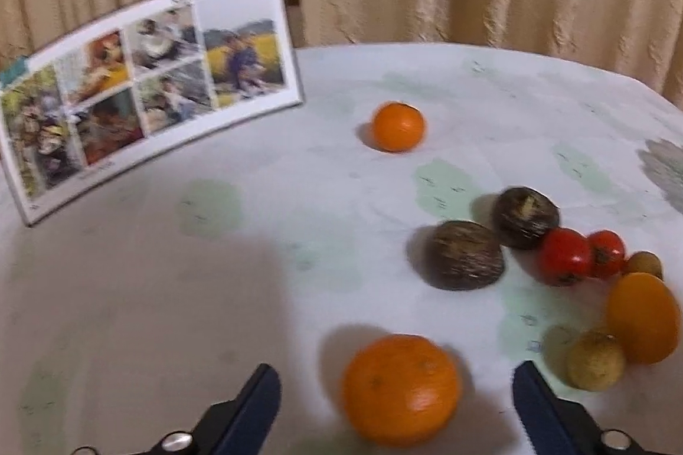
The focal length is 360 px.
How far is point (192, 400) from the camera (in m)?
0.126
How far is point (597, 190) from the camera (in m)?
0.236
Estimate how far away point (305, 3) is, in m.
0.446
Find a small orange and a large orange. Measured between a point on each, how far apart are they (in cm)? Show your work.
Small orange: pixel (401, 382), depth ~ 10.7 cm
Large orange: pixel (643, 313), depth ~ 13.2 cm
Gap in the image plane ~ 10.8 cm
Depth gap = 13.2 - 10.7 = 2.5 cm
Total distance = sqrt(gap in the image plane**2 + depth gap**2) = sqrt(10.8**2 + 2.5**2) = 11.1 cm
